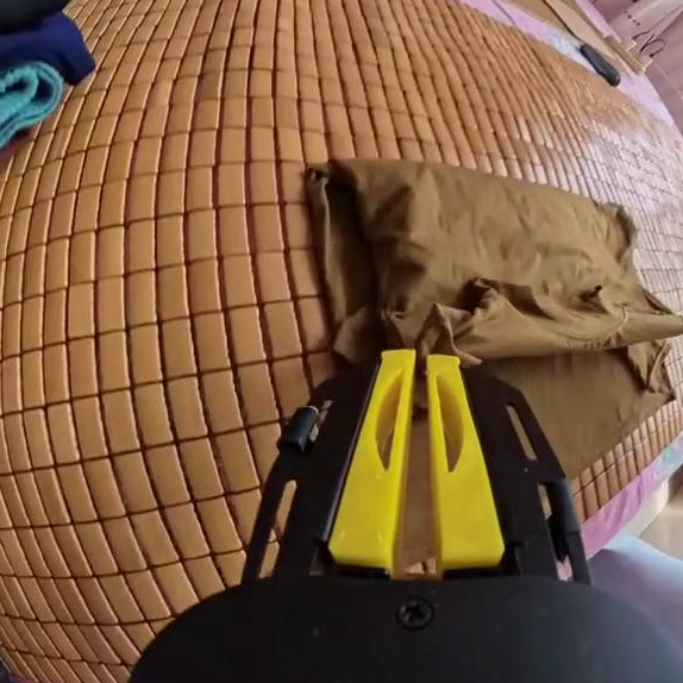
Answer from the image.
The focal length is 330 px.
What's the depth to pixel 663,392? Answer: Approximately 13.6 inches
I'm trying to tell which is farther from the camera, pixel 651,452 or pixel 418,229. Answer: Pixel 651,452
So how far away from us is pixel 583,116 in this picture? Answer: Approximately 18.0 inches
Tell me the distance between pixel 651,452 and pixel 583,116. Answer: Approximately 25.6 inches
